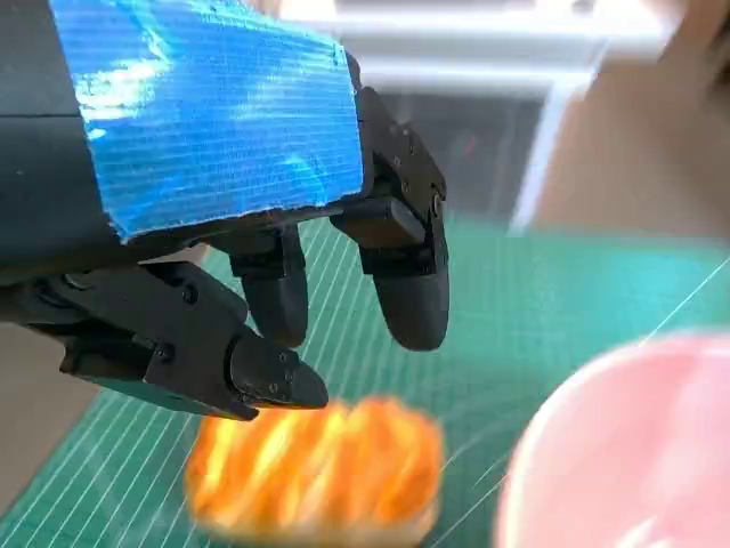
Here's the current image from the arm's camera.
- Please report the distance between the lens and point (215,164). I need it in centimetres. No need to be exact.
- 6 cm
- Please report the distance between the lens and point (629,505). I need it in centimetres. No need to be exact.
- 19 cm
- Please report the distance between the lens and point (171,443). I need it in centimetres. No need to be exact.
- 24 cm
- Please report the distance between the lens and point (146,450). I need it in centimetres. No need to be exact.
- 23 cm
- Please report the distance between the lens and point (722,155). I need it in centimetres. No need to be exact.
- 194 cm
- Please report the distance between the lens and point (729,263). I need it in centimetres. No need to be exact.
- 36 cm
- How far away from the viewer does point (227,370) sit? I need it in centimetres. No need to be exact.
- 9 cm
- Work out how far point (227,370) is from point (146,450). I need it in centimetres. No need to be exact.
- 18 cm
